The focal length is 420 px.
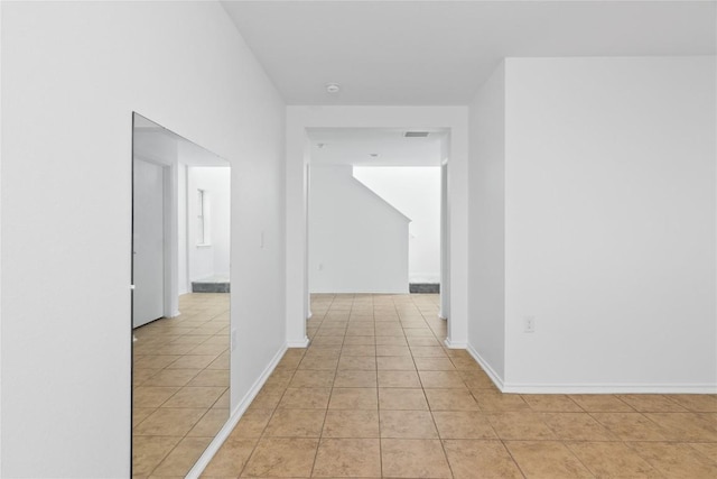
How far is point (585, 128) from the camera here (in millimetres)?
3045

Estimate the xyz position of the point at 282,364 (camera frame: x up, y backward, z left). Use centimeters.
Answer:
(-110, -372, 67)

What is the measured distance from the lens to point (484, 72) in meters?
3.32

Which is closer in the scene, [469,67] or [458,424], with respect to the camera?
[458,424]

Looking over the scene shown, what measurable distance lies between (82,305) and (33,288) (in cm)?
19

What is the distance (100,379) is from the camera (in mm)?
1272

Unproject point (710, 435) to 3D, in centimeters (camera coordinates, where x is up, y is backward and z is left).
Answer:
(-113, -242, -203)

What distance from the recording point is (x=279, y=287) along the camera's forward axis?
389 centimetres

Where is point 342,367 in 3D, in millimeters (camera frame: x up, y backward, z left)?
(-1102, -3619, 140)

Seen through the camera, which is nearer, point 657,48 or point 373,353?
point 657,48

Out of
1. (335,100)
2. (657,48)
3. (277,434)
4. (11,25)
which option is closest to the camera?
(11,25)

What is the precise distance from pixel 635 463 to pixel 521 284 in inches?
49.8

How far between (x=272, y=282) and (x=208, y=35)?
2.01 metres

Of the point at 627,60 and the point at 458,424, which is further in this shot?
the point at 627,60

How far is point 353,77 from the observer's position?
341 centimetres

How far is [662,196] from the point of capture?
3041 millimetres

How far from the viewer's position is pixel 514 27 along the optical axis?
258 centimetres

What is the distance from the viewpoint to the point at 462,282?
421 centimetres

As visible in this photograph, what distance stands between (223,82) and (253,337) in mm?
1703

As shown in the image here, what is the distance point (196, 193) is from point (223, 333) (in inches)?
31.9

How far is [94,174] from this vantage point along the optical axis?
4.03ft

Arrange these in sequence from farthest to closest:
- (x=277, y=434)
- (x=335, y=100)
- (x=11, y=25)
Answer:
(x=335, y=100), (x=277, y=434), (x=11, y=25)

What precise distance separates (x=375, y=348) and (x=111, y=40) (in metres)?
3.51
